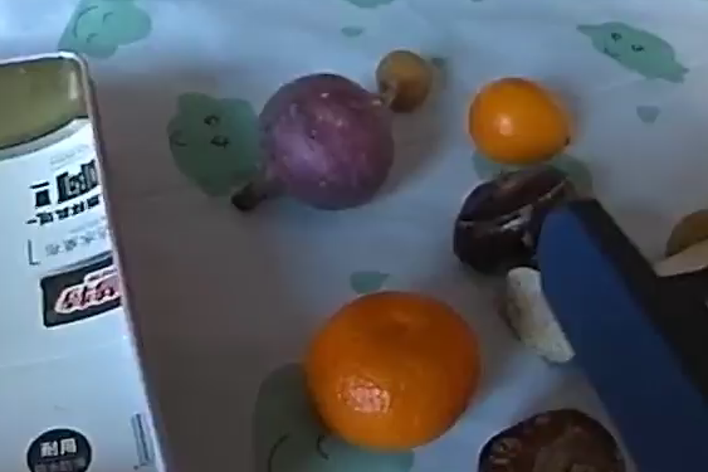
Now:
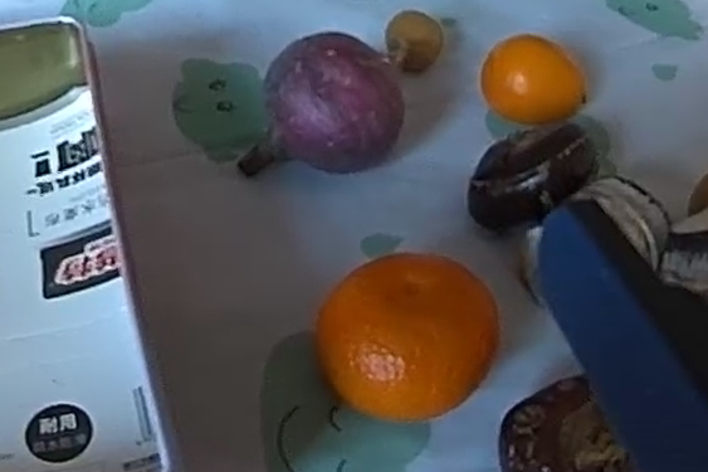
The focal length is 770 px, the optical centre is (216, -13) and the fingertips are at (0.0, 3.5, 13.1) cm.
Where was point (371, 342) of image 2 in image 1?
[358, 376]
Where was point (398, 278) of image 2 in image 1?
[385, 315]
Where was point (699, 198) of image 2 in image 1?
[676, 240]
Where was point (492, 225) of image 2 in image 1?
[476, 265]
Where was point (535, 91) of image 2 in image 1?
[520, 133]
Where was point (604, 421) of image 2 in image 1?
[589, 440]
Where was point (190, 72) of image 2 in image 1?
[186, 106]
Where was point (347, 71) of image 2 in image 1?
[340, 113]
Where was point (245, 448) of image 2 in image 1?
out of view
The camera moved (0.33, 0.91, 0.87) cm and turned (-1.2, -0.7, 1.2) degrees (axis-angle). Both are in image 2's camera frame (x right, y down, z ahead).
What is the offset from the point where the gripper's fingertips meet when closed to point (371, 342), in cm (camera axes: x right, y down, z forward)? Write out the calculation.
In image 1: (358, 376)
Lens distortion: too large to triangulate
Depth by eye ~ 16.7 cm
Right of the camera ~ 3.7 cm
Down from the camera ~ 8.5 cm
Offset = (right, down, depth) - fingertips = (3.7, 8.5, 16.7) - (0.0, 3.5, 13.1) = (3.7, 5.0, 3.6) cm
If I closed now, would that point be between the fingertips? no
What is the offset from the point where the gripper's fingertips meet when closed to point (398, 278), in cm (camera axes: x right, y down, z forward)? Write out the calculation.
In image 1: (385, 315)
Lens distortion: too large to triangulate
Depth by eye ~ 18.1 cm
Right of the camera ~ 4.6 cm
Down from the camera ~ 7.4 cm
Offset = (right, down, depth) - fingertips = (4.6, 7.4, 18.1) - (0.0, 3.5, 13.1) = (4.6, 3.9, 5.0) cm
If I closed now, would that point be between the fingertips? no
